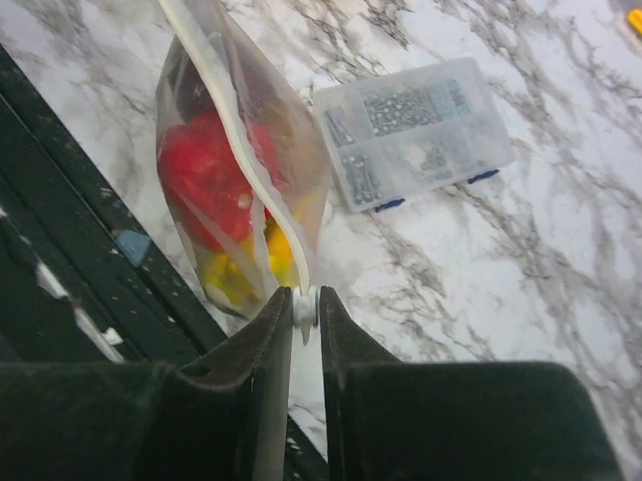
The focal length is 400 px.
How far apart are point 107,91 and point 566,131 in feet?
1.816

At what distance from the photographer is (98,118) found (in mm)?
407

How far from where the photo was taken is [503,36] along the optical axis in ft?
1.700

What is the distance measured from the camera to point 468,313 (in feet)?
1.444

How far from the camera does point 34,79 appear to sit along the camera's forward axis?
0.402 metres

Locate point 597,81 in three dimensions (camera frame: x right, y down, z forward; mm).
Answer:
(375, -221, 533)

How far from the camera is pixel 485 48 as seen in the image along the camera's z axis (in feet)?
1.670

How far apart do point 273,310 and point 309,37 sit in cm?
43.8

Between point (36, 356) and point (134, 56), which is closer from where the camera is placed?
point (36, 356)

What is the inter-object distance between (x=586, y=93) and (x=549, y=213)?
0.188 m

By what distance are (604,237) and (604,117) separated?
6.62 inches

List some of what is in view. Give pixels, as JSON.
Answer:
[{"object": "zipper", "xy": [235, 141]}]

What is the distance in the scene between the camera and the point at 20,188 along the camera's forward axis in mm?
382

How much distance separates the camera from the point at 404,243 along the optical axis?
1.449ft

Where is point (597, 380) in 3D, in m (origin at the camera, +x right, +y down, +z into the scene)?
(0.319, 0.160, 0.453)

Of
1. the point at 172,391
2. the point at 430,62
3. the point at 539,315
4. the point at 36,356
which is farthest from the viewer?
the point at 430,62

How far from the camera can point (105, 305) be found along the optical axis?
0.377 meters

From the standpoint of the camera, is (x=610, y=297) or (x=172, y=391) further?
(x=610, y=297)
